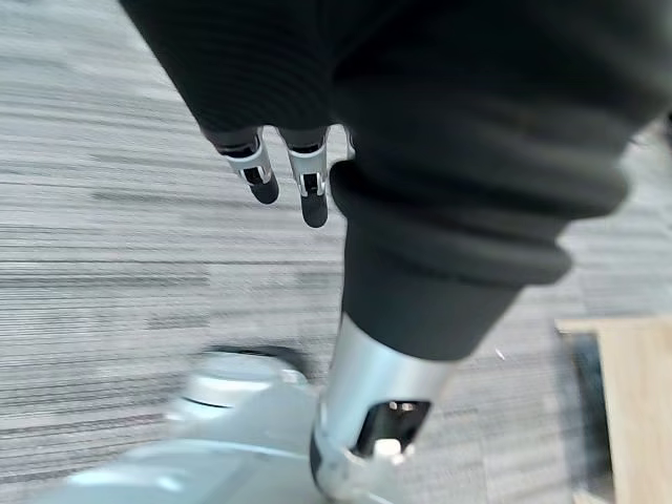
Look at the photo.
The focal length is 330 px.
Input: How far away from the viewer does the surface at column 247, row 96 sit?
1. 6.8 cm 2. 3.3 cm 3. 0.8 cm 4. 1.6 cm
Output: 1.
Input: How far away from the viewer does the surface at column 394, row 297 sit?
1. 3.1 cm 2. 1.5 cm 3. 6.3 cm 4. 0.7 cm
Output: 3.
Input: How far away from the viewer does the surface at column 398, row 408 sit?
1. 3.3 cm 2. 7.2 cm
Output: 2.
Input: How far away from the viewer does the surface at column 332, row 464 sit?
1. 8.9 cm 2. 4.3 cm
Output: 1.
